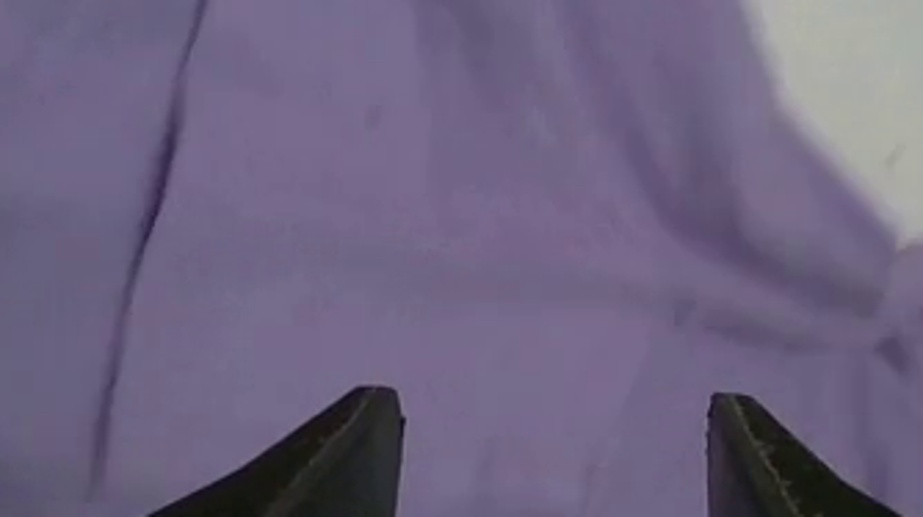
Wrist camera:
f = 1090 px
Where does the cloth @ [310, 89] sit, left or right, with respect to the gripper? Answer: left
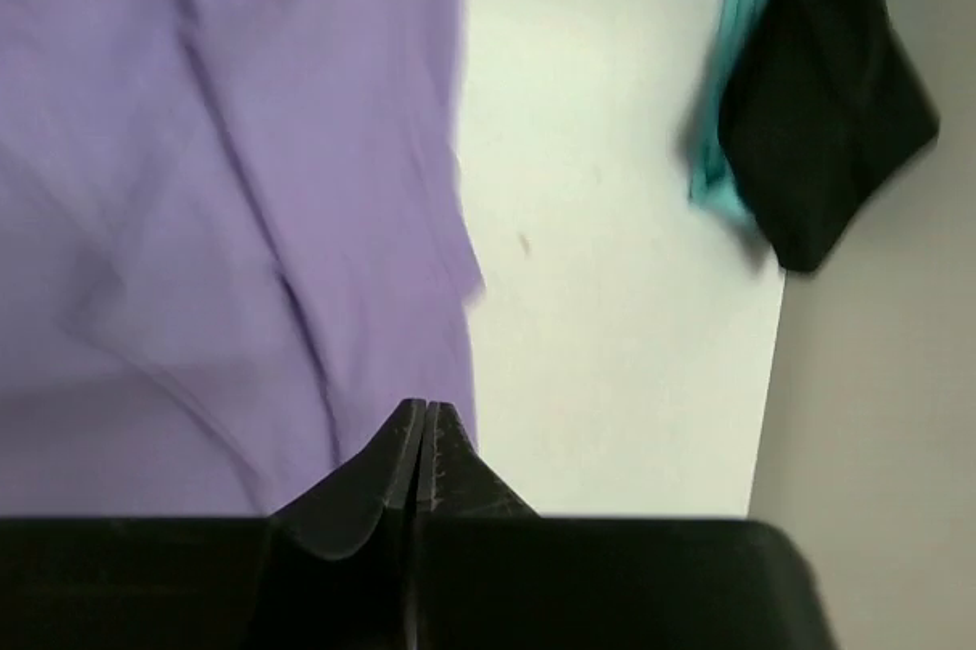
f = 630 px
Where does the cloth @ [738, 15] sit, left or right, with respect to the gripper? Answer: right
